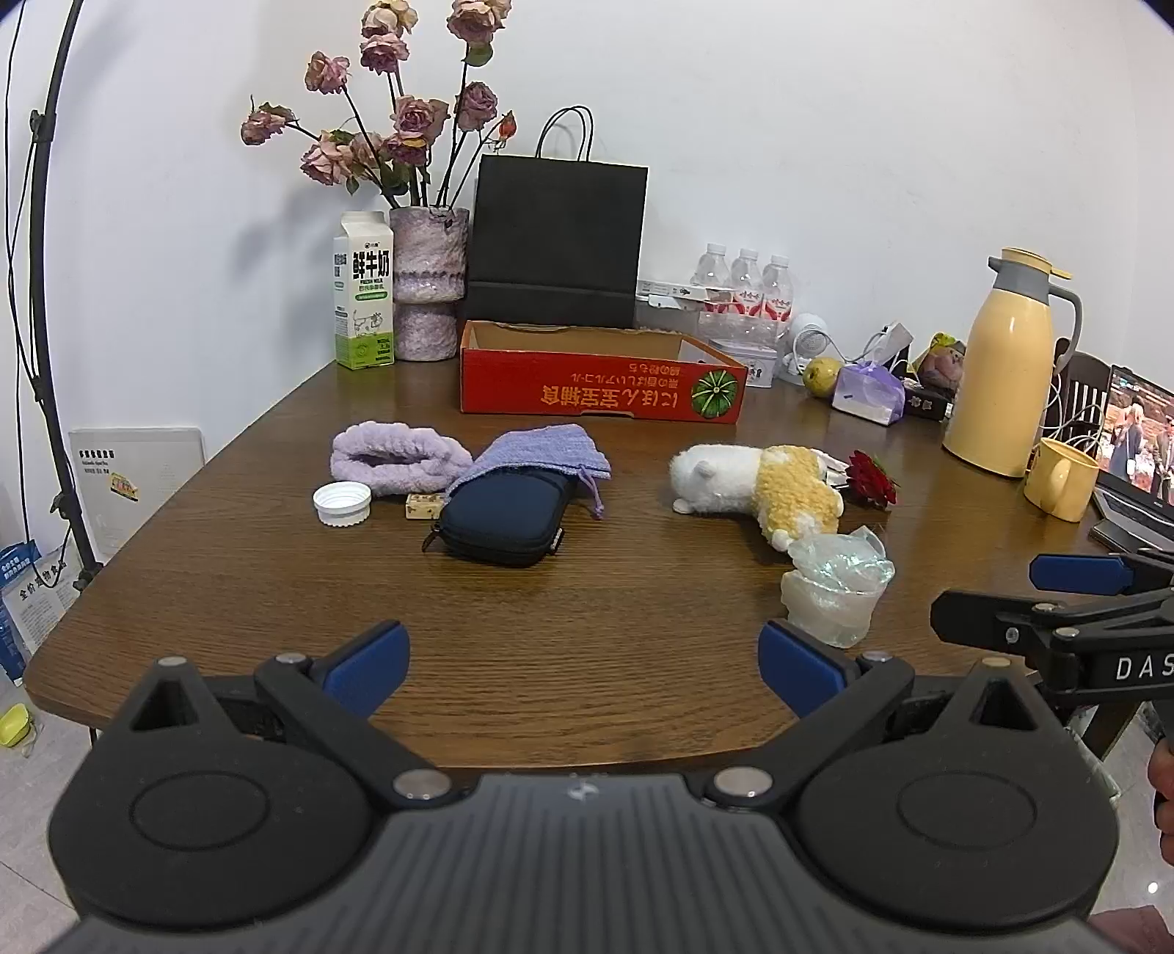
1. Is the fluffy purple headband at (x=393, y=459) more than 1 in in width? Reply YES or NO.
YES
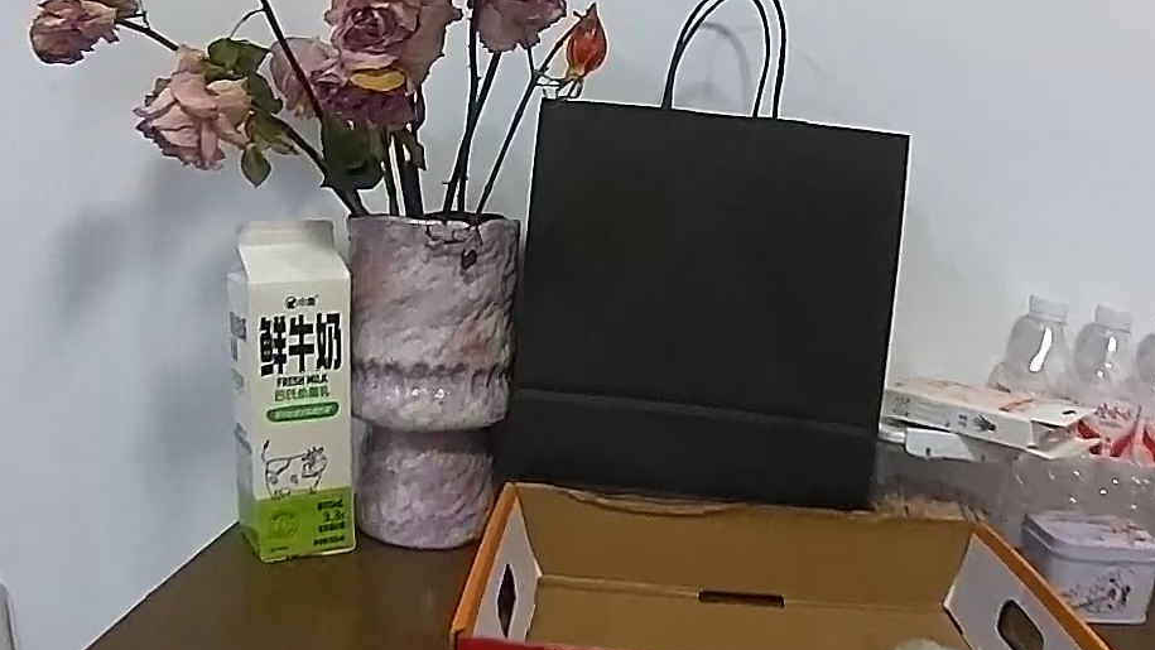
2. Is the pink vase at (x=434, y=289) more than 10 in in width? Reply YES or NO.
NO
